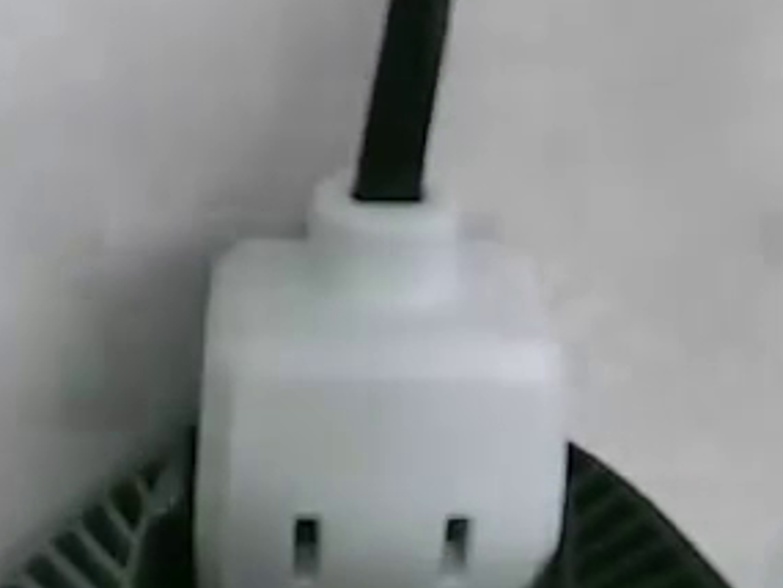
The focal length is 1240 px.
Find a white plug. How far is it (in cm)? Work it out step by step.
Position in the image: (383, 366)
Endpoints: (199, 478), (564, 478)
Apparent span = 564 - 199 = 365 px
Physical span ≈ 2.9 cm
Depth = focal length * physical span / apparent span = 1240 * 2.9 / 365 = 9.9 cm
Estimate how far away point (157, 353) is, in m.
0.109
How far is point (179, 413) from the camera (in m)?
0.114
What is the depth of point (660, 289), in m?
0.117
